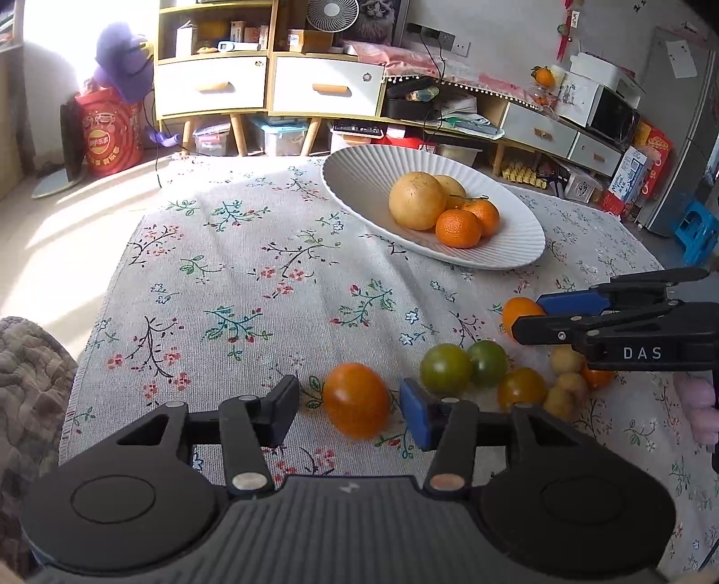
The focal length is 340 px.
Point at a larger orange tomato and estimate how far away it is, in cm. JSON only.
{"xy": [355, 394], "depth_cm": 13.8}
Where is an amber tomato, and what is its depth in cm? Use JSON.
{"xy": [522, 386], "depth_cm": 16.4}
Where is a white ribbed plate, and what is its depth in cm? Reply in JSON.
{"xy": [358, 175], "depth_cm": 29.7}
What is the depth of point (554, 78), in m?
1.123
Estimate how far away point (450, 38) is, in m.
1.031
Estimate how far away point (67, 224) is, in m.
0.721
